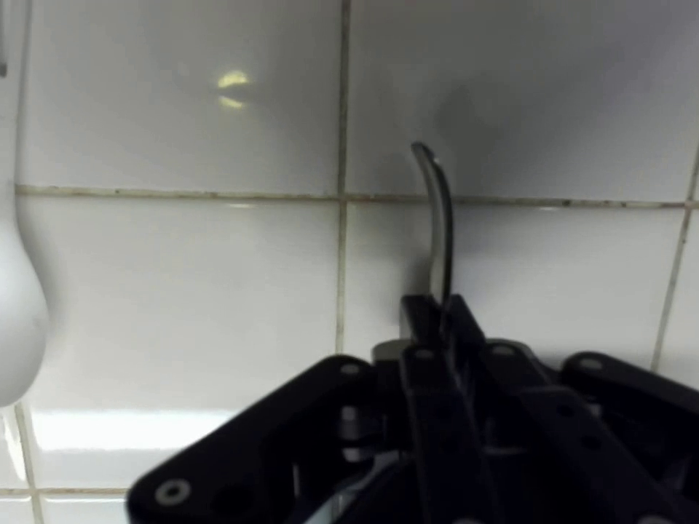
- point (175,157) z-depth: 6.4 in.
- direct distance point (175,157)–the slim metal utensil at (443,230): 3.4 in.
- point (645,32) to point (455,204) straight line: 2.8 in.
- camera-to-point (294,44) distance: 6.1 in.
